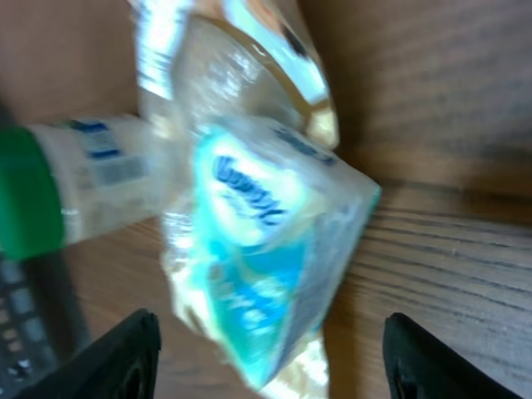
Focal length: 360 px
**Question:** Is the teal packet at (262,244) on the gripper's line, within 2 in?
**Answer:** Yes

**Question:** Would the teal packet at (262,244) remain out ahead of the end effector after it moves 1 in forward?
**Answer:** No

